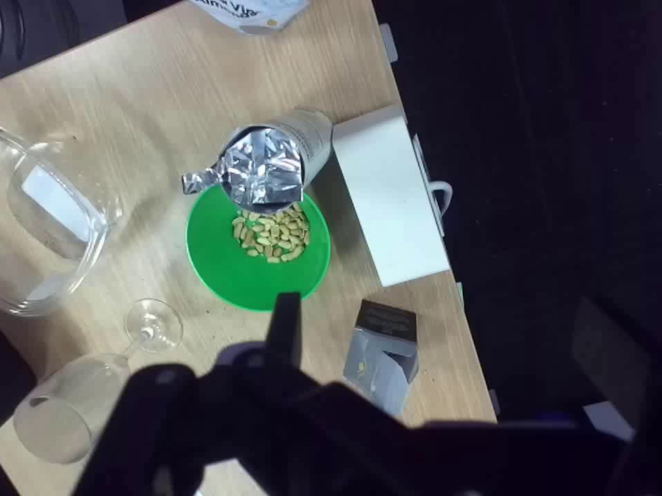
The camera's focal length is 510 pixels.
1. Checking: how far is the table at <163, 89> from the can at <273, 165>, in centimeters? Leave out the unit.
26.5
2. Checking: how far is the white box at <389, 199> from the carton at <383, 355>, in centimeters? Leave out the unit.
16.1
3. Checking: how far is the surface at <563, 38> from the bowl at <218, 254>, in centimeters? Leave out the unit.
99.7
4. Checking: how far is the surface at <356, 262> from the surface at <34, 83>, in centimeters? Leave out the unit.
41.6
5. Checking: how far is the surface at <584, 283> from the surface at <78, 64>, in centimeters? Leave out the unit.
125.3
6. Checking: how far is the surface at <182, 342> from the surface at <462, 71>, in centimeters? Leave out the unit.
91.4
